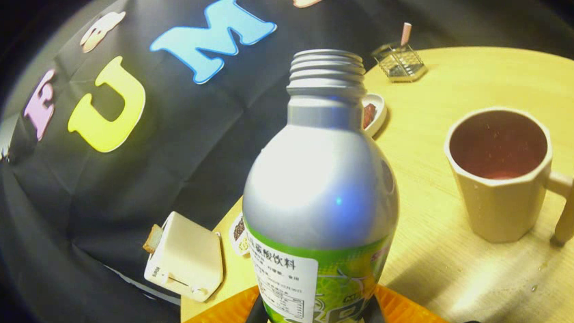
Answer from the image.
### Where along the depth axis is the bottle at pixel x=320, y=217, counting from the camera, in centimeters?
In this image, the depth of the bottle at pixel x=320, y=217 is roughly 6.5 centimetres.

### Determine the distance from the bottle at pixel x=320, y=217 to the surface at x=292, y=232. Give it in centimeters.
In the real scene, the bottle at pixel x=320, y=217 and the surface at x=292, y=232 are separated by 1.1 centimetres, point to point.

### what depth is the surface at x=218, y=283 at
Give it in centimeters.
The range from the camera to the surface at x=218, y=283 is 35.9 centimetres.

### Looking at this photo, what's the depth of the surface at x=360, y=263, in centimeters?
The z-distance from the camera to the surface at x=360, y=263 is 6.9 centimetres.

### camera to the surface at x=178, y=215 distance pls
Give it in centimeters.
The surface at x=178, y=215 has a depth from the camera of 47.9 centimetres.

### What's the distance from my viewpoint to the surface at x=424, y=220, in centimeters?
Along the camera's viewing axis, the surface at x=424, y=220 is 19.8 centimetres out.

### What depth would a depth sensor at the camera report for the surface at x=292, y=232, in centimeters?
Looking through the camera, the surface at x=292, y=232 is about 6.7 centimetres away.

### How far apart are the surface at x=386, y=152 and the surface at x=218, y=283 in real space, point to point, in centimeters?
The actual distance between the surface at x=386, y=152 and the surface at x=218, y=283 is close to 41.3 centimetres.

